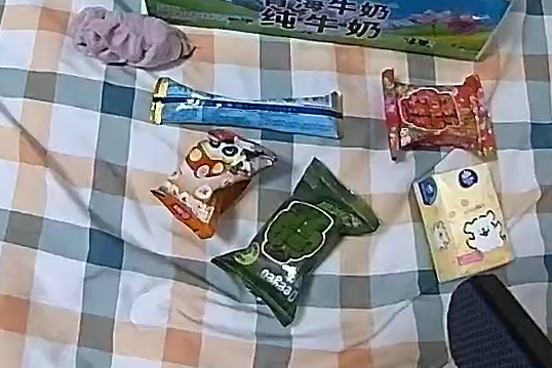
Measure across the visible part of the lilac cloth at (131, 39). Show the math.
Actual span: about 11.4 cm
Edge pixels: (68, 30), (191, 48)
Apparent span = sqrt((191 - 68)^2 + (48 - 30)^2) = 124 px
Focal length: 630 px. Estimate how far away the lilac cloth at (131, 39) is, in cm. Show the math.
Depth = focal length * actual span / apparent span = 630 * 11.4 / 124 = 57.9 cm
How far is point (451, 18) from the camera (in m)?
0.511
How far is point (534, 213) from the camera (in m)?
0.515
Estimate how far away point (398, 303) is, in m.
0.481
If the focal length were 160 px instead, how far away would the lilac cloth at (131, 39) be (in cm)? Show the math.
Depth = focal length * actual span / apparent span = 160 * 11.4 / 124 = 14.7 cm
